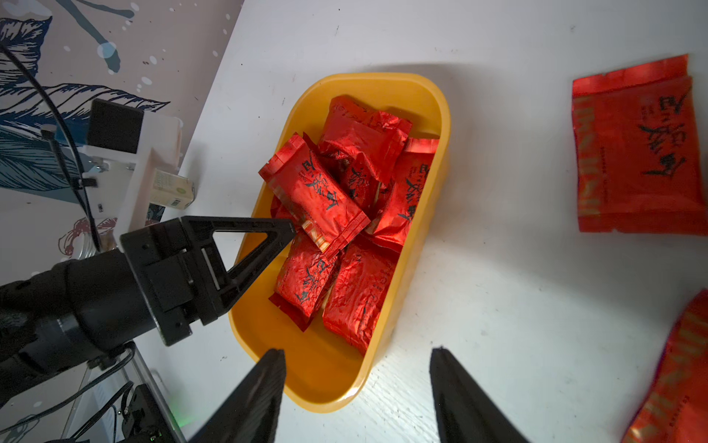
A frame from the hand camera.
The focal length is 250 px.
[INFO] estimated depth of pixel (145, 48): 18 inches
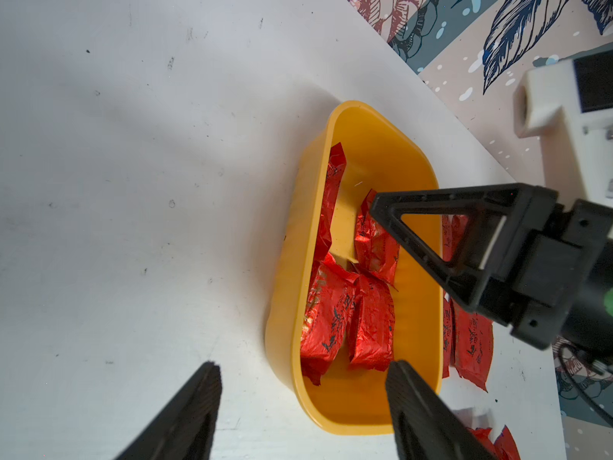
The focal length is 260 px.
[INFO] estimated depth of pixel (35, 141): 6 inches
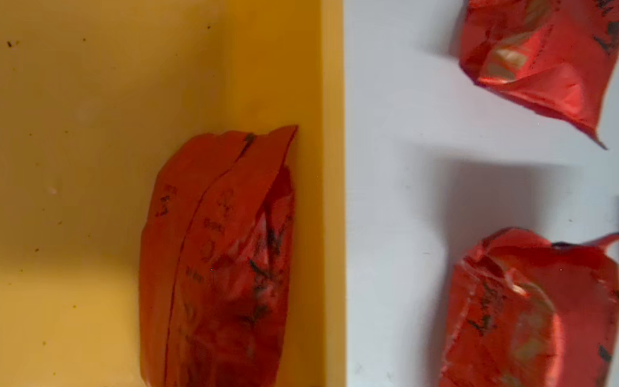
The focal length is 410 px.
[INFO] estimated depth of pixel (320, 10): 4 inches
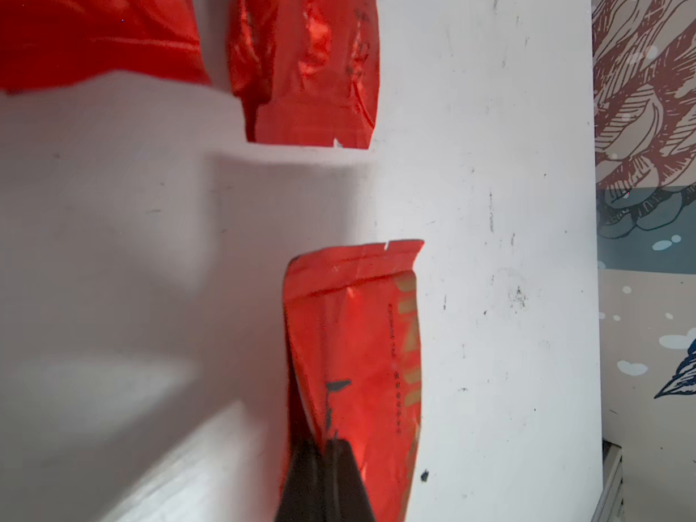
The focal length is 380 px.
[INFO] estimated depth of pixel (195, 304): 4 inches
